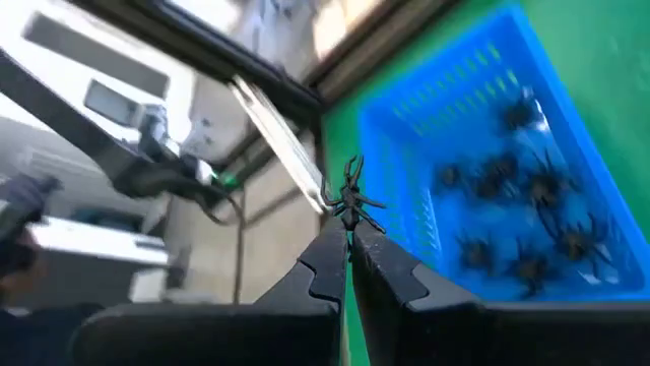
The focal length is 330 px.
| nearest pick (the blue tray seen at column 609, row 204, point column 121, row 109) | the blue tray seen at column 609, row 204 |
